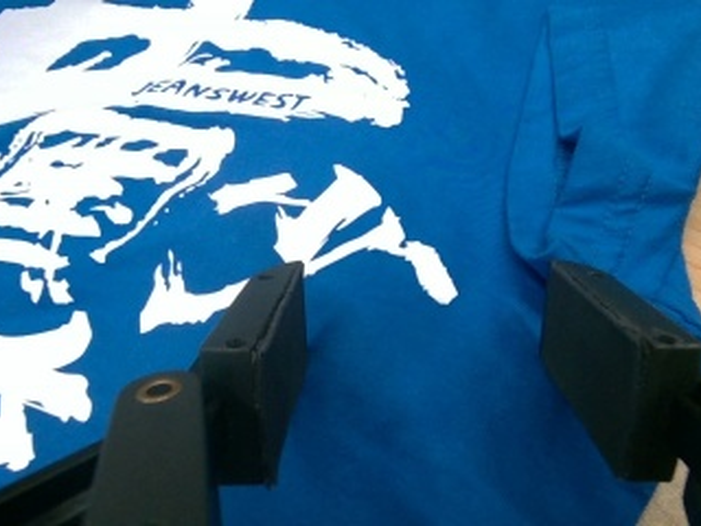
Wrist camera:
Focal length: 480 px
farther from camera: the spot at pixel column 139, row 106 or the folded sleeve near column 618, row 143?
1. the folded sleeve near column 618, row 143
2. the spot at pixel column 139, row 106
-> 2
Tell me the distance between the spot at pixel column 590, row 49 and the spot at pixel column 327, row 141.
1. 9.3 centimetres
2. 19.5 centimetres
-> 1
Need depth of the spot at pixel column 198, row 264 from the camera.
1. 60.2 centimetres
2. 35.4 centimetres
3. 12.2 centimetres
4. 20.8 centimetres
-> 3
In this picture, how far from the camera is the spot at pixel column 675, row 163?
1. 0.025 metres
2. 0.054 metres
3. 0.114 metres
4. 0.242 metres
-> 3
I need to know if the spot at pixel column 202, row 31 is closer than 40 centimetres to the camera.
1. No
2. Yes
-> 2
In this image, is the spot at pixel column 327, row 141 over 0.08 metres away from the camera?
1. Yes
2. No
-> 1
